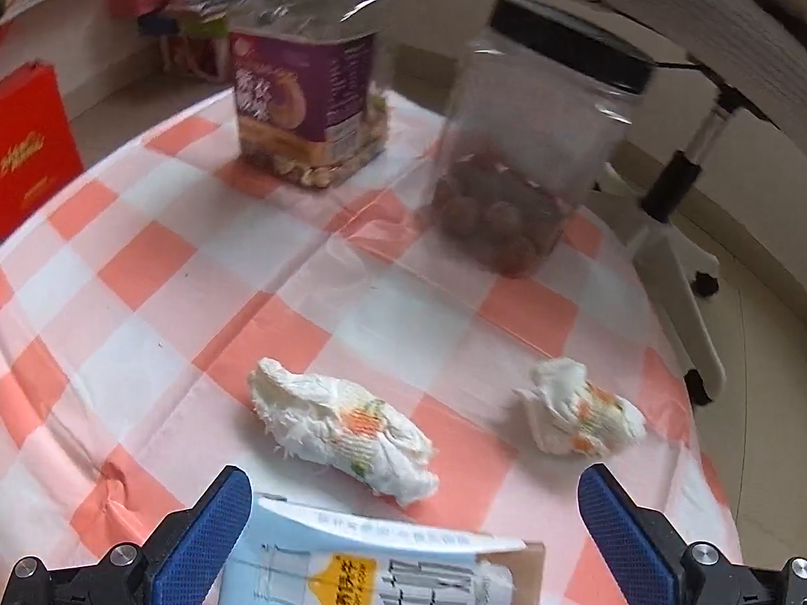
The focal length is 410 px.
Operator: If this picture were rotated 180 degrees, would the tissue ball end up to the left or right of the long crumpled tissue?
Robot: Left
Operator: Which side of the tissue ball, right or left in the camera view, faces away from the nut jar?
Robot: Right
Operator: If y grows downward from the top of the photo, does the nut jar have a bigger y than the long crumpled tissue?
Robot: No
